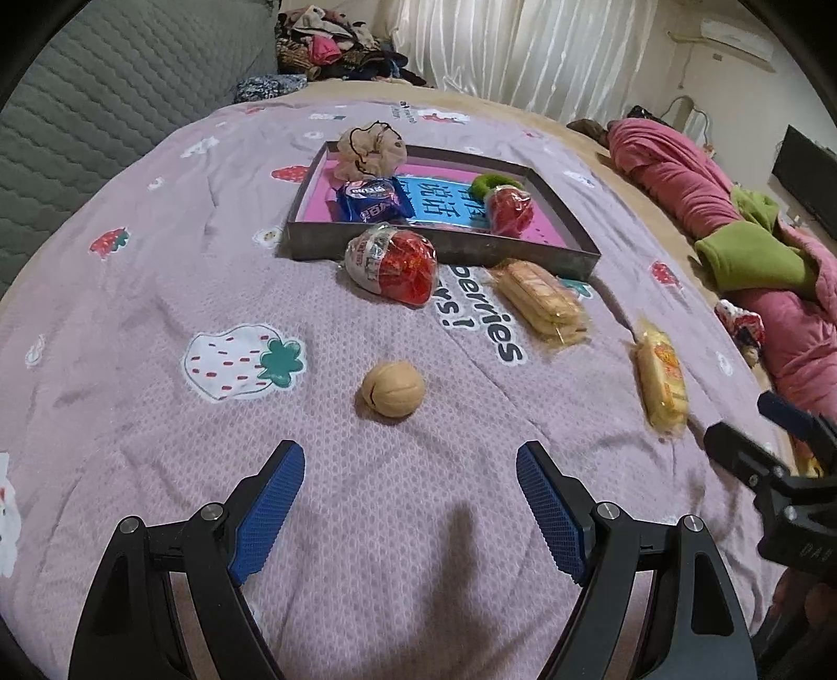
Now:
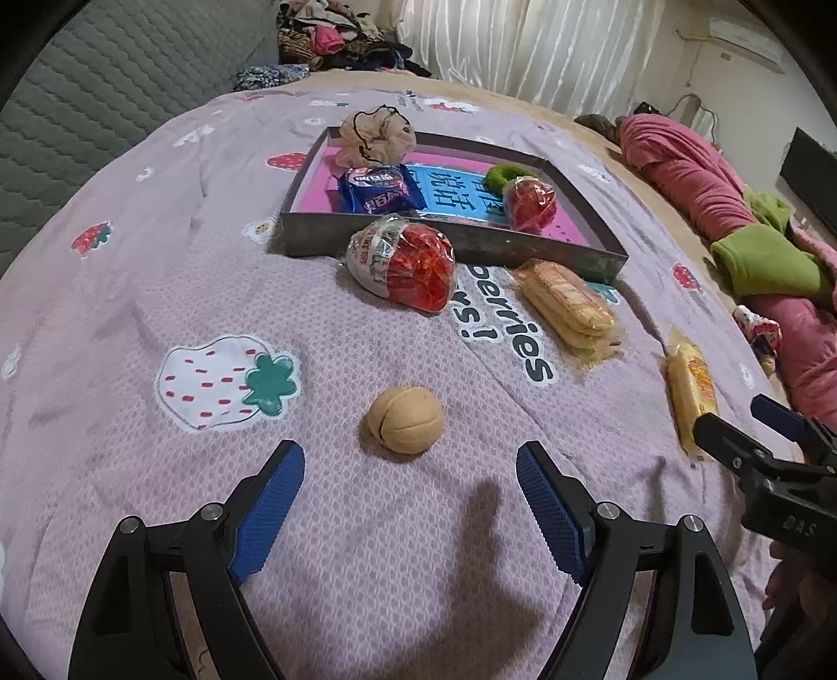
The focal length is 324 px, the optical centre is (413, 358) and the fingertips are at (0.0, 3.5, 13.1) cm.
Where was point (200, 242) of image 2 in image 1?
[215, 247]
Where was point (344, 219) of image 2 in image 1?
[342, 228]
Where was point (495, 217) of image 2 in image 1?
[478, 223]
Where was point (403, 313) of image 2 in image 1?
[392, 306]
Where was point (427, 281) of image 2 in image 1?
[412, 278]
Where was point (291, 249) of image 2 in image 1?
[296, 253]
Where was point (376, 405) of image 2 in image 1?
[368, 376]
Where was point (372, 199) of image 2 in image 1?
[367, 209]
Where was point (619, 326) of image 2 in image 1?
[584, 314]
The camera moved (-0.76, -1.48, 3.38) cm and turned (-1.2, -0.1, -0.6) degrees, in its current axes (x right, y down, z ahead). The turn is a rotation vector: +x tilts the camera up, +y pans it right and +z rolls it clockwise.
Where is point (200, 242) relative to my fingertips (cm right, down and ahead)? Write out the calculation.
In image 1: (215, 247)
Lens distortion: too large to triangulate
Depth by eye ~ 20.5 cm
Right of the camera ~ -17.0 cm
Down from the camera ~ -9.2 cm
From the fingertips = (right, down, depth) - fingertips = (-17.0, -9.2, 20.5) - (0.0, 3.5, 13.1) = (-17.0, -12.7, 7.4) cm
Between the fingers? no
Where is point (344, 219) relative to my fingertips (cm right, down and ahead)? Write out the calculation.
In image 1: (342, 228)
Lens distortion: small
With the camera's turn undone = (342, 228) rotated by (1.2, 0.1, 0.6) degrees = (343, 219)
Disparity in x = 343 - 344 = -1 px, too small to triangulate
Depth by eye ~ 20.8 cm
Right of the camera ~ -4.8 cm
Down from the camera ~ -9.7 cm
From the fingertips = (right, down, depth) - fingertips = (-4.8, -9.7, 20.8) - (0.0, 3.5, 13.1) = (-4.8, -13.2, 7.7) cm
Between the fingers? no
